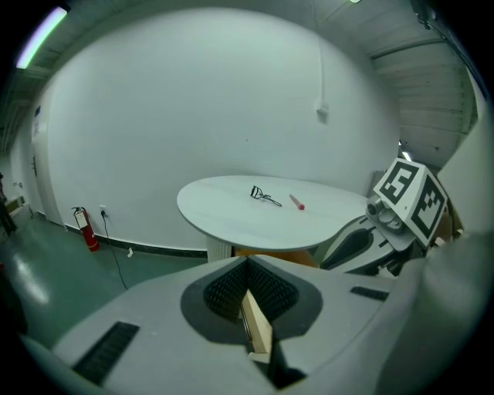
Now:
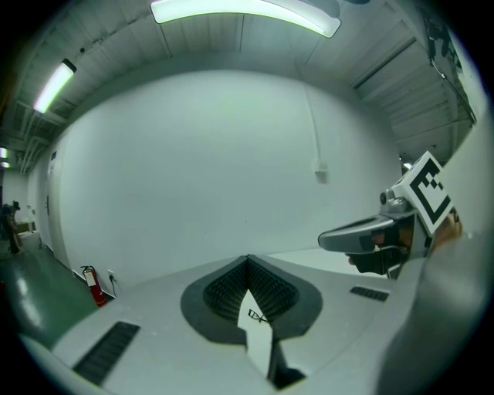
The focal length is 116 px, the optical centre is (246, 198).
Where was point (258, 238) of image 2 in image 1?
[258, 160]
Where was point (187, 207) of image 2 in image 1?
[190, 123]
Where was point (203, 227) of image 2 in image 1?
[205, 143]
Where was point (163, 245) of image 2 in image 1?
[162, 164]
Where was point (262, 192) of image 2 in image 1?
[266, 116]
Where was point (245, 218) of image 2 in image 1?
[247, 138]
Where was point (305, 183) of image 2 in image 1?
[306, 118]
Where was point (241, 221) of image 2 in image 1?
[243, 140]
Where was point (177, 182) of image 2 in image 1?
[183, 99]
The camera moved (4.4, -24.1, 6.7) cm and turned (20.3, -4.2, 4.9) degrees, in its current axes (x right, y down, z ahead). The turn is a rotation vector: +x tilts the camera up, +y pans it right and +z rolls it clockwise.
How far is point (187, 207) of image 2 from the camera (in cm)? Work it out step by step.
In image 1: (190, 123)
Lens distortion: too large to triangulate
Estimated depth ~ 65.4 cm
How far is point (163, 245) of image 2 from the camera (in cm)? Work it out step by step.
In image 1: (162, 164)
Lens distortion: too large to triangulate
Estimated depth ~ 63.1 cm
